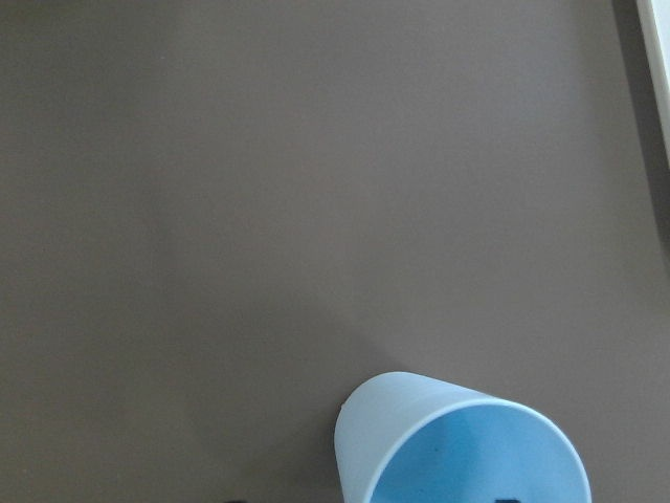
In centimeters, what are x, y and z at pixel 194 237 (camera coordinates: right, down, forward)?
(-6.1, -0.7, 21.0)

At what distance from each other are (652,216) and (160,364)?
0.26 m

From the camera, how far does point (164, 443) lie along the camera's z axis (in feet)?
0.68

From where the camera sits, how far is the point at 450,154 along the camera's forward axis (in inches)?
9.25

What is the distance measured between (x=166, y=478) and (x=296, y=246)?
113 millimetres

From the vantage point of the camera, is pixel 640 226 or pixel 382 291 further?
pixel 640 226

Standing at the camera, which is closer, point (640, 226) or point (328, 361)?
point (328, 361)

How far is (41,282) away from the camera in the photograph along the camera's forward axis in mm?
197

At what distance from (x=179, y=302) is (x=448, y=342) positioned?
0.411 ft

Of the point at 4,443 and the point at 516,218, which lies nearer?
the point at 4,443

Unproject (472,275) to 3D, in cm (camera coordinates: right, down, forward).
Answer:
(6.7, 1.0, 23.6)

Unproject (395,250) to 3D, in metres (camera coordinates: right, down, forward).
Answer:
(0.028, -0.002, 0.228)

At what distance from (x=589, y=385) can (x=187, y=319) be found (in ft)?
0.66

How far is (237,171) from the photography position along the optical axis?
214 mm

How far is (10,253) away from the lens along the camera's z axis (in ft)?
0.64

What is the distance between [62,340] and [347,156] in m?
0.14

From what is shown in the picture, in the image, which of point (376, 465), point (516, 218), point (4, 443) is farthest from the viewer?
point (516, 218)

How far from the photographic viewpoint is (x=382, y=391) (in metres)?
0.20

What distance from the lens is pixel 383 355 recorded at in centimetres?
22.7

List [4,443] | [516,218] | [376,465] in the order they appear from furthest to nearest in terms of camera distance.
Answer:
[516,218], [4,443], [376,465]

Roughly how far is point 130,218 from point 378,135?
11.6cm

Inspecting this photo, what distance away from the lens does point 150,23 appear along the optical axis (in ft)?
0.68

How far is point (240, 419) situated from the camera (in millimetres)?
213
